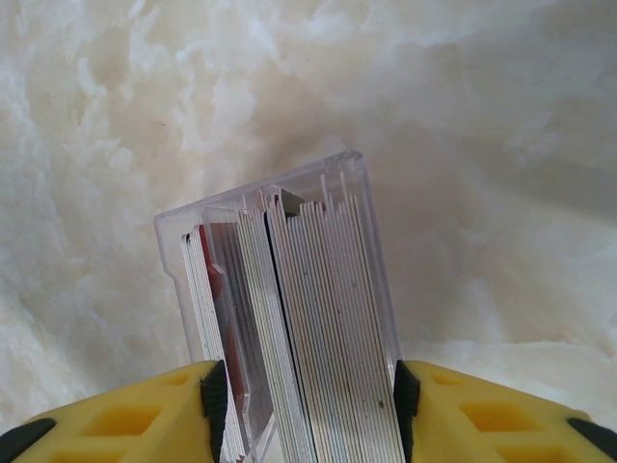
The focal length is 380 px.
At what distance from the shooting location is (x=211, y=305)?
120 millimetres

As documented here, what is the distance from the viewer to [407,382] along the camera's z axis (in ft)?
0.271

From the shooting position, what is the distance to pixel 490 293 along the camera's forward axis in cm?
14.3

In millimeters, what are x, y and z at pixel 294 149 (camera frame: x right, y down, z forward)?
(-7, -39, 175)

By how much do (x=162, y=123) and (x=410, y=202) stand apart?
5.69 inches

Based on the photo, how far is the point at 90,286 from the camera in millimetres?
259

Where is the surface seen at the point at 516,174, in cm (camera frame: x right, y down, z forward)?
(7.4, -2.2, 13.5)

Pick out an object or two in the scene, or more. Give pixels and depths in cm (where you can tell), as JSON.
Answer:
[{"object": "clear box", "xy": [173, 232]}, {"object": "credit cards", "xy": [328, 309], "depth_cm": 10.1}]

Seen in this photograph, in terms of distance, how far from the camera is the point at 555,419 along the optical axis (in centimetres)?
6.2

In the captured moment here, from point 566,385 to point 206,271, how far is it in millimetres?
132

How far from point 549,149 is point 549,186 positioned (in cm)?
1.3

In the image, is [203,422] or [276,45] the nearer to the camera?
[203,422]

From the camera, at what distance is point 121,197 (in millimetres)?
234

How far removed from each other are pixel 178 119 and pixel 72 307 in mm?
166

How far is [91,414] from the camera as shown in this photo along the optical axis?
6.5 cm

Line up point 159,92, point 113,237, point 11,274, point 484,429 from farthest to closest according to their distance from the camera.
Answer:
point 11,274, point 113,237, point 159,92, point 484,429

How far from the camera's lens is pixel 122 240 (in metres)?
0.238

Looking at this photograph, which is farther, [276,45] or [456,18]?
[276,45]
